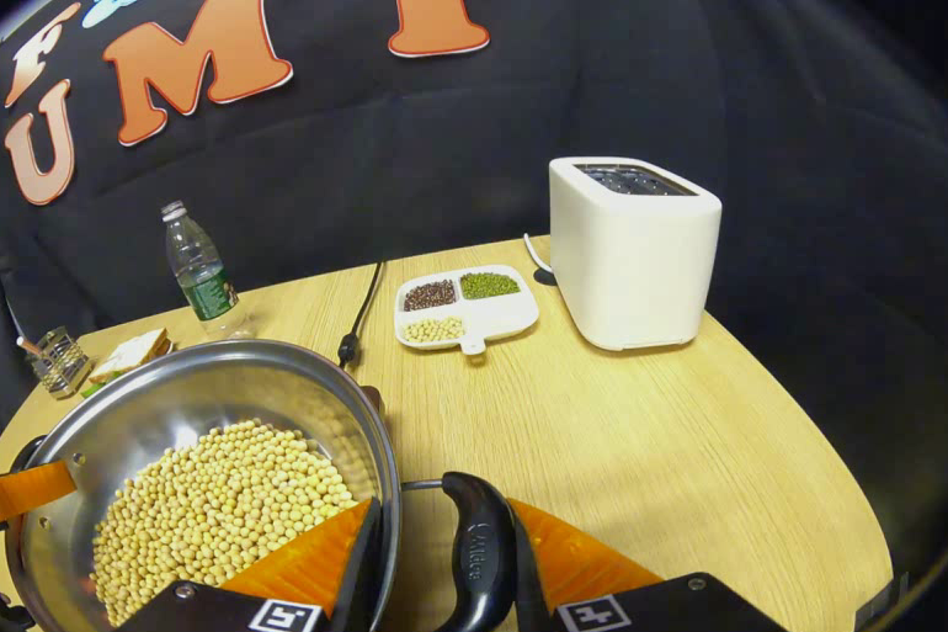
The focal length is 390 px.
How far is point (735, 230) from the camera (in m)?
0.577
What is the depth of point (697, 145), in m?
0.532
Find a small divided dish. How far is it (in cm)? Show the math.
Location: (500, 314)
Endpoints: (394, 324), (535, 300)
Apparent size = √((535 - 394)² + (324 - 300)²) = 143 px
Actual size ≈ 16.1 cm
Distance = focal length · actual size / apparent size = 390 · 16.1 / 143 = 43.9 cm
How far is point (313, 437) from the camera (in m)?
0.229
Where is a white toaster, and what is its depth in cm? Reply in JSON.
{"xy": [637, 222], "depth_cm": 25.3}
